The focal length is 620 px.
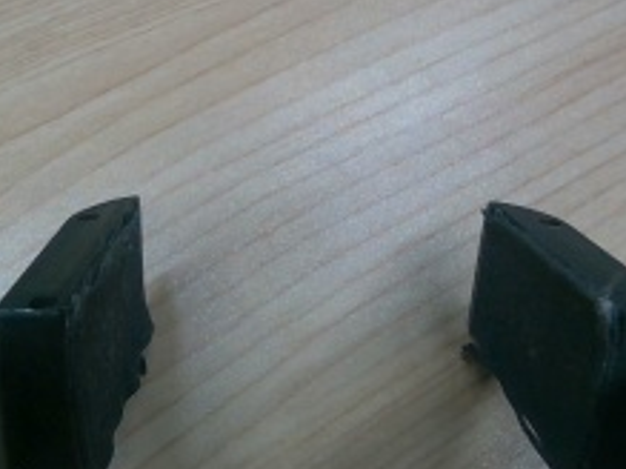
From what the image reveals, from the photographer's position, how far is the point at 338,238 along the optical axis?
117 mm

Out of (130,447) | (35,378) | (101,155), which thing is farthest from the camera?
(101,155)

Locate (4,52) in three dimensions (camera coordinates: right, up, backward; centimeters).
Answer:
(-6.7, 3.9, -12.8)

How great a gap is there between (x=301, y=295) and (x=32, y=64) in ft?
0.252

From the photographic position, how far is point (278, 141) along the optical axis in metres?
0.125

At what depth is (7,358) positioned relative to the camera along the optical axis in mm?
64

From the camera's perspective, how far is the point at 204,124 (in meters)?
0.125

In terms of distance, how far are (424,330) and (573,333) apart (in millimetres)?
37

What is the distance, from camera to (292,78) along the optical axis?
0.433 feet

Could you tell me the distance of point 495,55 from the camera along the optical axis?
0.457 ft

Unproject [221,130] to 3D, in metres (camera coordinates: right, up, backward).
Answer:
(-0.019, 0.021, -0.125)

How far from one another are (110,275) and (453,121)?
82 mm

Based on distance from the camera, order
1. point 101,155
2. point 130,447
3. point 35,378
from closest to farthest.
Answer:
point 35,378, point 130,447, point 101,155

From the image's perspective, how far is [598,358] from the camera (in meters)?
0.071

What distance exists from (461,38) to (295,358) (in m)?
0.081

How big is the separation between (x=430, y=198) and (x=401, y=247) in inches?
0.48

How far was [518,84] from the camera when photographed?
0.136 m

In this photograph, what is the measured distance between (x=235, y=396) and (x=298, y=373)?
11 millimetres

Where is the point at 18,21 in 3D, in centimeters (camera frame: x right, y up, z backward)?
(-6.6, 4.8, -13.2)

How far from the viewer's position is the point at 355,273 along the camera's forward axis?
4.49 inches

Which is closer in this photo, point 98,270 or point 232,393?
point 98,270

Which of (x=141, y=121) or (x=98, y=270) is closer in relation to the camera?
(x=98, y=270)
